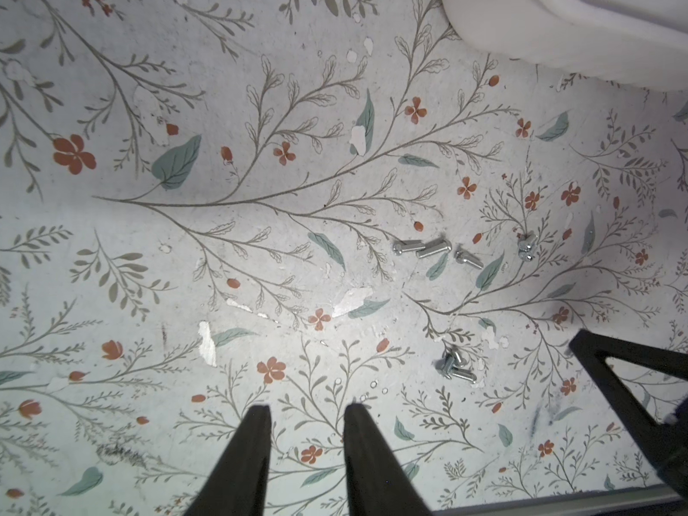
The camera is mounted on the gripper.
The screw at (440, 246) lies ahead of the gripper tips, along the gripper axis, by 118 mm.
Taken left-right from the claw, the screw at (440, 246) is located 87 mm to the right.
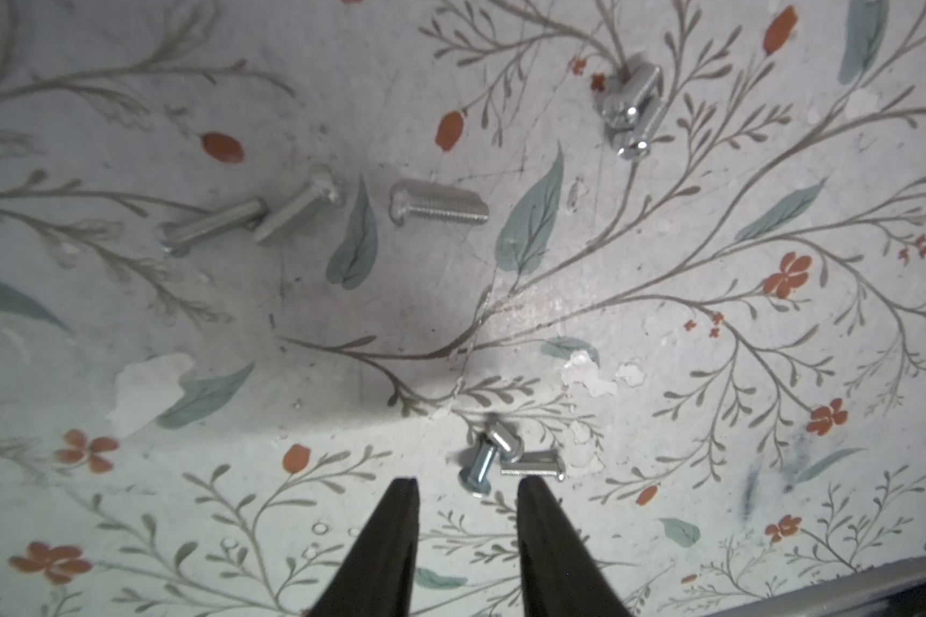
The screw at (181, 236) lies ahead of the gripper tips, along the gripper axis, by 17 mm.
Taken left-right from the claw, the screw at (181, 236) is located 67 mm to the left.
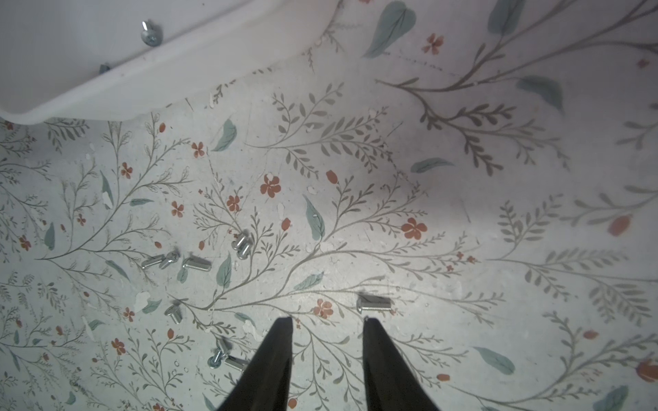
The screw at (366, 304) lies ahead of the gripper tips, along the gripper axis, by 54 mm.
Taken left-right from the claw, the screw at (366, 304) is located 28 mm to the right.
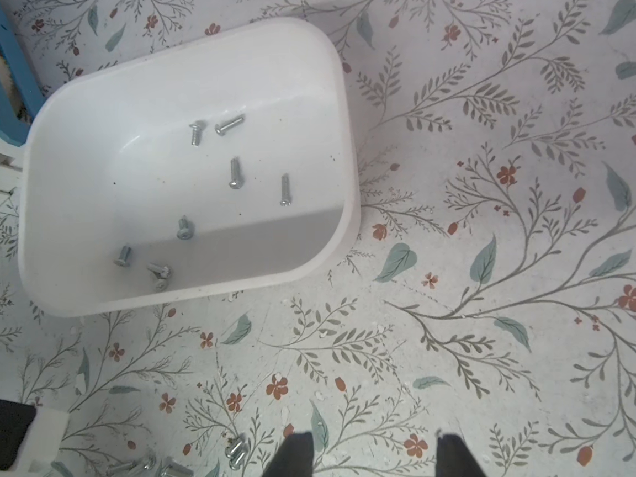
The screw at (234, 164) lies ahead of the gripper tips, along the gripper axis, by 237 mm.
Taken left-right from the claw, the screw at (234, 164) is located 115 mm to the left.
